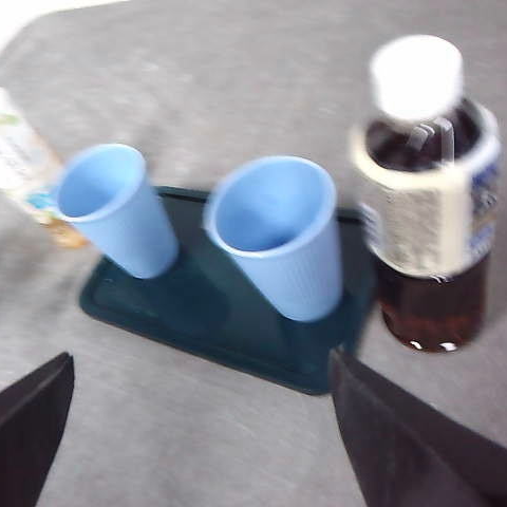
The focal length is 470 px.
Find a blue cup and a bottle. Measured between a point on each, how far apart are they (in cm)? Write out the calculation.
Blue cup: pixel (270, 213), depth ≈ 35.7 cm
Bottle: pixel (426, 157), depth ≈ 20.3 cm
Gap in the image plane ≈ 4.4 cm
Depth gap = 35.7 − 20.3 = 15.4 cm
Straight-line distance = √(gap in the image plane² + depth gap²) = √(4.4² + 15.4²) = 16.0 cm
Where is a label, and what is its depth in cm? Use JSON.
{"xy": [430, 219], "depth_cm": 21.9}
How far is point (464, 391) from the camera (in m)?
0.30
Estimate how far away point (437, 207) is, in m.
0.21
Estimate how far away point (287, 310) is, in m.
0.35
